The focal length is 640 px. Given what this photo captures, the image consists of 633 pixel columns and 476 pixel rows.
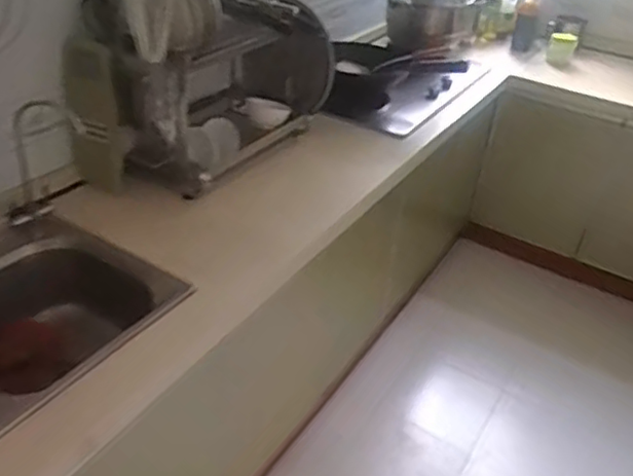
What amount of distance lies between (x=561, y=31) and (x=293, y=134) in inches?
58.05

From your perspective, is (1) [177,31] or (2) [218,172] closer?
(1) [177,31]

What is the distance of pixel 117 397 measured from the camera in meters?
0.99

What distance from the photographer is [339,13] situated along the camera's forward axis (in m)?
2.19

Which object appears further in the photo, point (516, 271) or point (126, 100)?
point (516, 271)

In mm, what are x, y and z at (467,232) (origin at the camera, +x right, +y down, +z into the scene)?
(615, -21, 2620)

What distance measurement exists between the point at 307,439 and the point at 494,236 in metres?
1.25

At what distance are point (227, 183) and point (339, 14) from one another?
103.6cm

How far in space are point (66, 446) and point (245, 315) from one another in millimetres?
357

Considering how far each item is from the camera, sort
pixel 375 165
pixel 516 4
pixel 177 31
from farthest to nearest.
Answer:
pixel 516 4, pixel 375 165, pixel 177 31

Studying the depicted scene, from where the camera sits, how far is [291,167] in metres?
1.51

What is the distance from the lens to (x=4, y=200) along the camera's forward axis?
4.225 ft

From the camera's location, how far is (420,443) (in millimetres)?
1826

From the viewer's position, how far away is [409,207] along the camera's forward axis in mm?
1967

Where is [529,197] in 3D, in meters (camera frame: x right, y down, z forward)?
(0.832, -0.157, 2.499)

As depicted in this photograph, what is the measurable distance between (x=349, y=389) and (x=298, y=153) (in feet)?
2.69

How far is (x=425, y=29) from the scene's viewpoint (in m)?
2.10

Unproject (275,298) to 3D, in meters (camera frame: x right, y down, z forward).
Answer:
(-0.081, 0.120, 1.276)

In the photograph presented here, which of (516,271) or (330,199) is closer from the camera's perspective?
(330,199)

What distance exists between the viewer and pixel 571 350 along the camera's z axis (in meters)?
2.66

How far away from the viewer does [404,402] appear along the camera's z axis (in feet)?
6.79

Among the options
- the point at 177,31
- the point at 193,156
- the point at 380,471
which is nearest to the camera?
the point at 177,31

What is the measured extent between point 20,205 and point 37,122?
171mm
